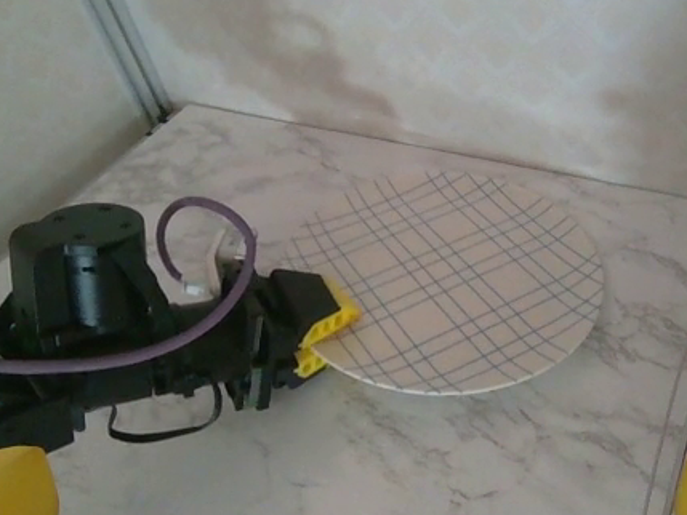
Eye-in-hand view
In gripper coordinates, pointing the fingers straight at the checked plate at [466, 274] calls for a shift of 7.9 centimetres right and 16.2 centimetres down.
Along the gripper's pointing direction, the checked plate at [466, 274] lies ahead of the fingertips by 37.6 centimetres.
